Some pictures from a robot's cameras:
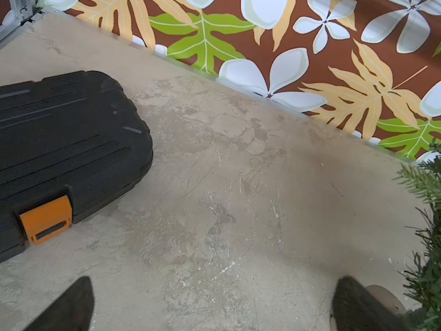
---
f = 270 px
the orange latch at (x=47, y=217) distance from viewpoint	234 millimeters
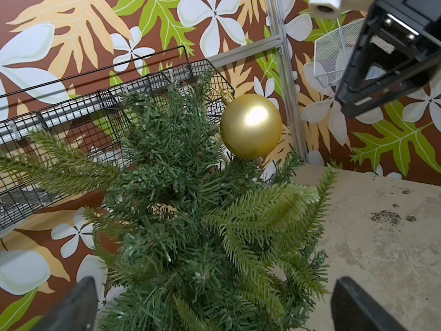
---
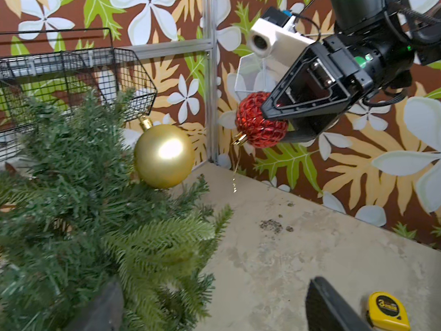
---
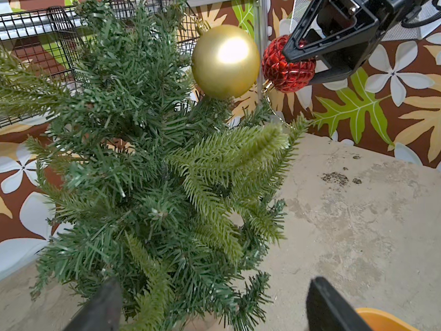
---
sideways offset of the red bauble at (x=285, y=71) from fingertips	right 69 millimeters
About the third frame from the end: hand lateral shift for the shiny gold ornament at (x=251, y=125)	right 30 millimeters
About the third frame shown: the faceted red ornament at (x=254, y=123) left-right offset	right 38 millimeters
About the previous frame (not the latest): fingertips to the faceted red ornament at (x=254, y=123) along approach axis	187 millimeters
